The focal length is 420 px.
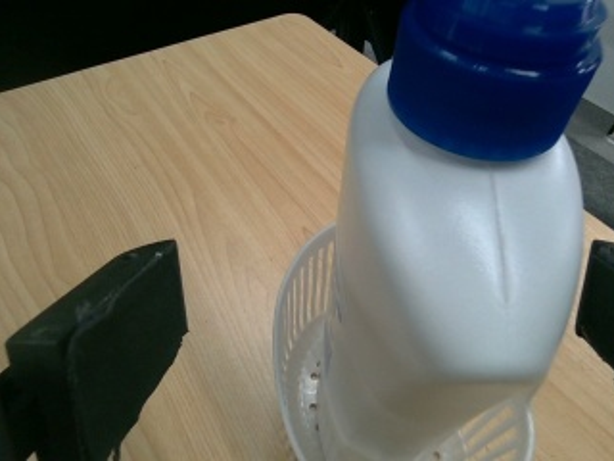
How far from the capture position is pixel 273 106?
1.421ft

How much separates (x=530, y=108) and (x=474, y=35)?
0.050ft

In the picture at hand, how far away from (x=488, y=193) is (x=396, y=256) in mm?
20

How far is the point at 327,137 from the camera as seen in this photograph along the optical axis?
0.402 metres

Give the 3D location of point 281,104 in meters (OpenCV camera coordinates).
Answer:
(-0.026, -0.130, 0.434)

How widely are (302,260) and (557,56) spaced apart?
154 mm

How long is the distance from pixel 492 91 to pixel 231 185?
31.3 centimetres

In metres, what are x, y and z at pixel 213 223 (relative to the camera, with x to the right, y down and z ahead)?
(-0.073, -0.005, 0.337)

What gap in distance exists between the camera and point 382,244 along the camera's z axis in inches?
3.09

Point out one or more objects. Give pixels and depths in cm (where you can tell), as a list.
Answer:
- bottle (455, 260): 7.1 cm
- basket (307, 346)

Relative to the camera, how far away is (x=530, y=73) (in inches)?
2.43

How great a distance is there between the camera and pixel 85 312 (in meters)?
0.066

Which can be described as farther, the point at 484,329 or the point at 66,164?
the point at 66,164

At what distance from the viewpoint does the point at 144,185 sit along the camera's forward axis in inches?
14.32

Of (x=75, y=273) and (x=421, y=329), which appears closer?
(x=421, y=329)

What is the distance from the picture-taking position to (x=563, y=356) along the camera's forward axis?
0.263 m

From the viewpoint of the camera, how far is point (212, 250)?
1.050ft

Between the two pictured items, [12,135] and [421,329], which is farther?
[12,135]
